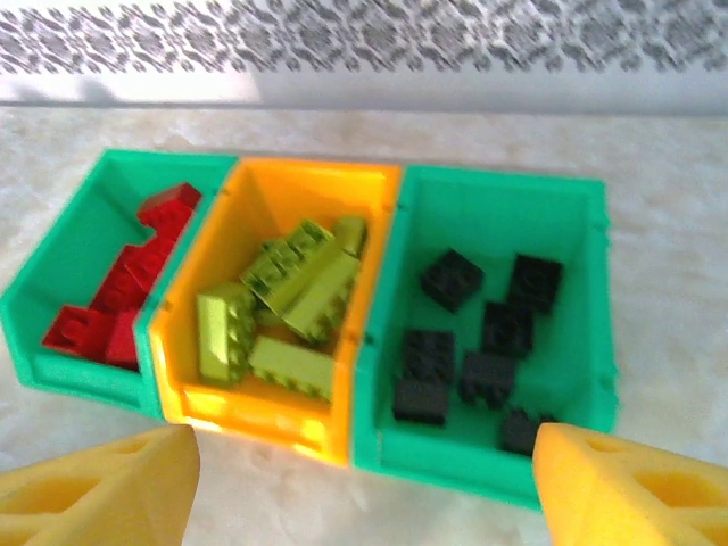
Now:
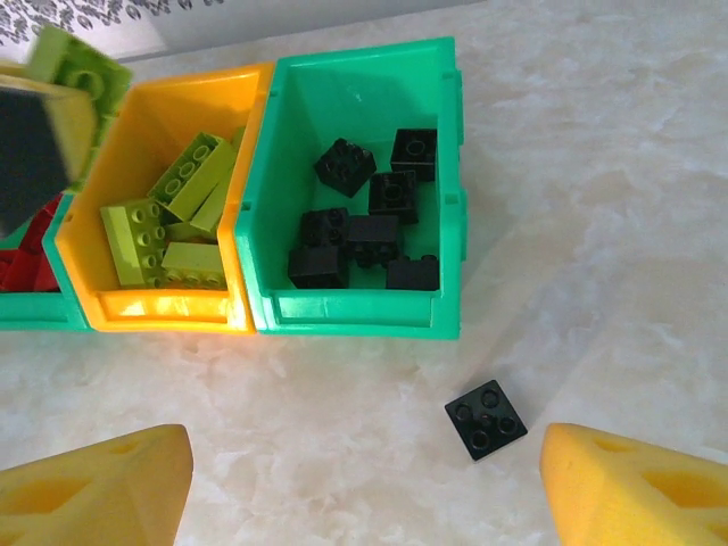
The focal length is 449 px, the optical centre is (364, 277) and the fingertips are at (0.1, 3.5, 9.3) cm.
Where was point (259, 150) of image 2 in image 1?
[385, 273]
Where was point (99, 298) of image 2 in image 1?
[181, 392]
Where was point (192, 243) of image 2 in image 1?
[283, 343]
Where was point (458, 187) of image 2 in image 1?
[612, 364]
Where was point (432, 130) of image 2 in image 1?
[556, 263]
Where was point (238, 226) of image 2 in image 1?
[360, 361]
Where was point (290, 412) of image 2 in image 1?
out of view
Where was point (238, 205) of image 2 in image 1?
[359, 333]
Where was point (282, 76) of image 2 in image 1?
[411, 188]
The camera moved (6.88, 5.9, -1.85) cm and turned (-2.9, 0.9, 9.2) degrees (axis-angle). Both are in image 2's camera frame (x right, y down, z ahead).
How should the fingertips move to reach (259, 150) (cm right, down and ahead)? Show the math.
In image 1: (385, 273)
Lens distortion: small
Corrected for the turn = (385, 273) rotated by (2.9, -0.9, -9.2) degrees = (375, 248)
Disparity in x = 375 - 259 = 116 px
Pixels from centre = 375 - 364 = 11 px
Depth = (focal length · move right - pixels from centre · move ahead) / disparity = (449 · 6.88 - 11 · (-1.85)) / 116 = (3089.12 - (-20.35)) / 116 = 3109.47 / 116 = 26.8 cm
Right of the camera = (x - centre x) · depth / focal length = (259 - 364) · 26.8 / 449 = -6.3 cm
Down from the camera = (y - centre y) · depth / focal length = (150 - 277) · 26.8 / 449 = -7.6 cm
Offset = (right, down, depth) - fingertips = (-6.3, -7.6, 26.8) - (0.1, 3.5, 9.3) = (-6.4, -11.1, 17.5) cm
Would the fingertips close on that exact spot? no
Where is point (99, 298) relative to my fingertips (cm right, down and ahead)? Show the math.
In image 1: (181, 392)
Lens distortion: small
Corrected for the turn = (181, 392) rotated by (2.9, -0.9, -9.2) degrees = (194, 397)
Disparity in y = 397 - 298 = 99 px
Pixels from centre = 397 - 277 = 120 px
Depth = (focal length · move down - pixels from centre · move ahead) / disparity = (449 · 5.9 - 120 · (-1.85)) / 99 = (2649.1 - (-222)) / 99 = 2871.1 / 99 = 29.0 cm
Right of the camera ≈ -17.3 cm
Down from the camera ≈ 1.4 cm
Offset = (right, down, depth) - fingertips = (-17.3, 1.4, 29.0) - (0.1, 3.5, 9.3) = (-17.4, -2.1, 19.7) cm
Would the fingertips close on that exact spot? no
